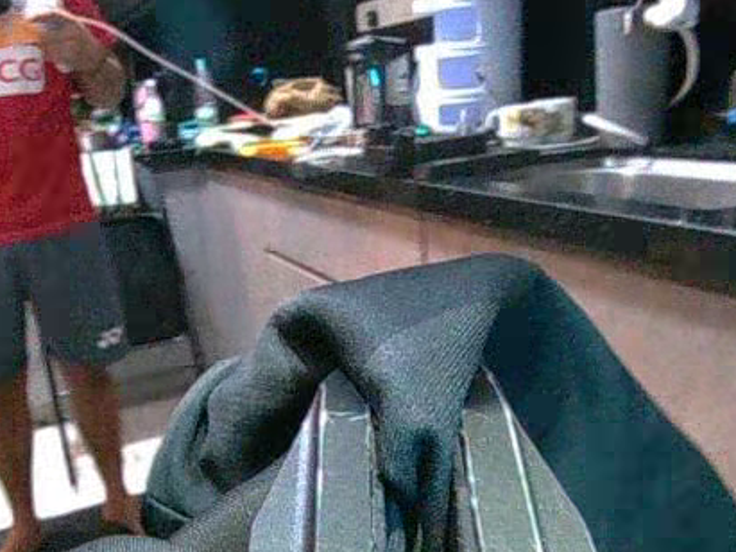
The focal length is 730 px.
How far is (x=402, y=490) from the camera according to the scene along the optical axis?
7.4cm

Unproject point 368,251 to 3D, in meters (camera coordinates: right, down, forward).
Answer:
(-0.002, -0.037, 1.122)

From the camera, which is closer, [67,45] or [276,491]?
[276,491]

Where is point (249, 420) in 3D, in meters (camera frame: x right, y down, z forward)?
(-0.019, 0.023, 0.116)

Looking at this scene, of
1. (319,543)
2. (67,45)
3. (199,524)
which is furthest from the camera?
(67,45)

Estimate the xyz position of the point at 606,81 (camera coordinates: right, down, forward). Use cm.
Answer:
(37.0, -30.5, 117.7)

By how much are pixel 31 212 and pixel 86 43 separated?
0.277m

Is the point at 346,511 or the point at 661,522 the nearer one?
the point at 346,511

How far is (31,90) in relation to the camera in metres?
1.093

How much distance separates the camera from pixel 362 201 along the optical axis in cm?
111.4

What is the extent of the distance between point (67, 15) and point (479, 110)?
73.5 cm

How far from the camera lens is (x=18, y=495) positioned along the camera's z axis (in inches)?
47.12

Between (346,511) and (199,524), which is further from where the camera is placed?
(199,524)

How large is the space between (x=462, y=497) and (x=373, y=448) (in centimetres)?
1.1

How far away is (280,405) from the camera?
0.115 metres

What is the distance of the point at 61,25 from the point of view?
104.6cm

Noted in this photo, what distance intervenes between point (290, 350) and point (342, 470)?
0.124 ft

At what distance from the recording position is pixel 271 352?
0.112m

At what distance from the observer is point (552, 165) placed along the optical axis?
3.628 feet

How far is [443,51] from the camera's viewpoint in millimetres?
1353

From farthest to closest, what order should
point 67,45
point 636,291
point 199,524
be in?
point 67,45
point 636,291
point 199,524

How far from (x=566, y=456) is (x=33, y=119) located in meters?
1.159
